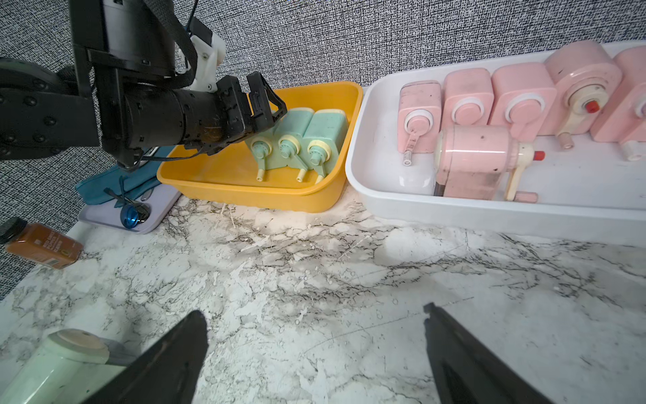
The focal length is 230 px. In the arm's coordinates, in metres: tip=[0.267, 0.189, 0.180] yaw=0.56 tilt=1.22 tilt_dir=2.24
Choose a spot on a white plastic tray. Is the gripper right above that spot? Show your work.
White plastic tray: at (573, 198)
Spot straight below the gripper: (366, 377)
Gap right in the image ≈ 0.254 m
Gap up in the image ≈ 0.147 m
Image right, in the arm's axes = (cos(yaw), sin(yaw)) = (cos(0.56), sin(0.56)) = (0.847, 0.531)
Image up, in the arm's axes = (-sin(yaw), cos(yaw)) = (-0.531, 0.847)
Move = gap right * image right + gap up * image up = 0.254 * (0.847, 0.531) + 0.147 * (-0.531, 0.847) = (0.137, 0.259) m
New position = tip + move = (0.267, 0.189) + (0.137, 0.259) = (0.404, 0.448) m
Distance to move = sqrt(0.137^2 + 0.259^2) = 0.293 m
Lined up (within 0.02 m)? 0.293 >= 0.02, so no
